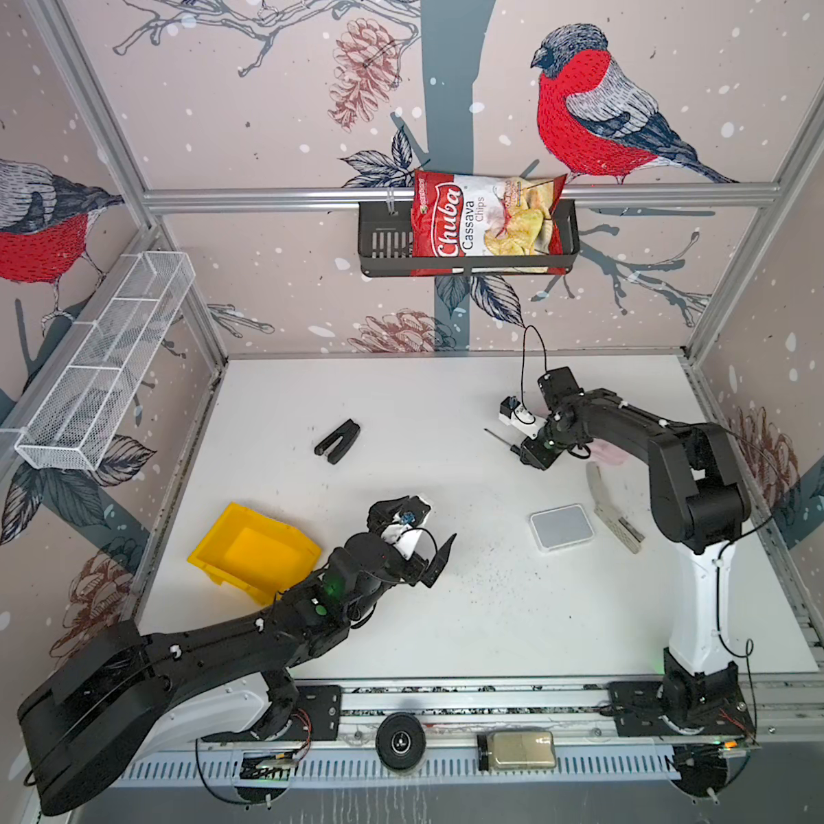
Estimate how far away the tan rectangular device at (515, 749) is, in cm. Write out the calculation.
Actual size ≈ 10.7 cm
Opposite edges: (476, 751), (554, 747)
Size in pixels = sqrt((554 - 476)^2 + (751 - 747)^2) = 78 px
Focal length ≈ 500 px
Depth = focal length * actual size / size in pixels = 500 * 10.7 / 78 = 68.6 cm
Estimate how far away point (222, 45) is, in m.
0.784
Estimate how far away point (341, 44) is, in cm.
79.1
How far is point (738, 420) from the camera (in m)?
1.105
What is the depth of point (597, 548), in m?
0.918
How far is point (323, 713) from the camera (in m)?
0.742
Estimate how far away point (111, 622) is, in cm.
86.9
